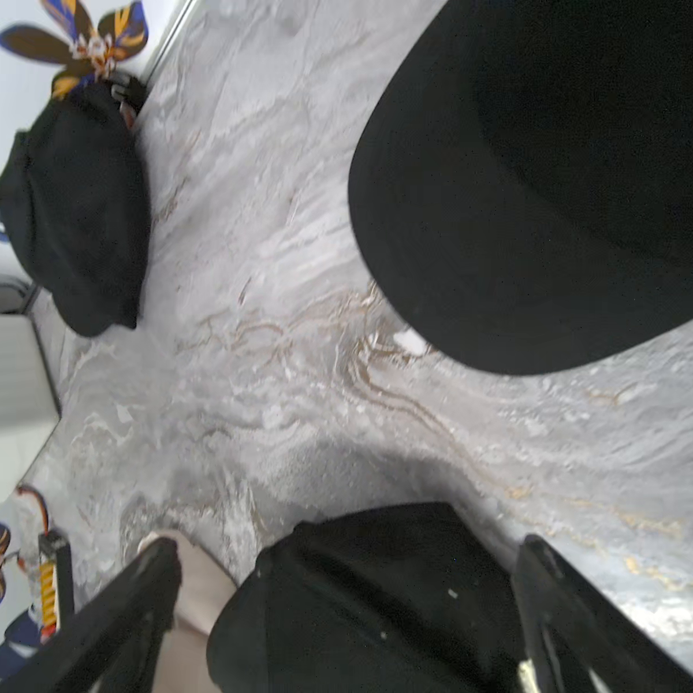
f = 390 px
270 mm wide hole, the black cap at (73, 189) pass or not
yes
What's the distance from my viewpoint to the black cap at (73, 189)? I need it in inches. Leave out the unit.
12.8
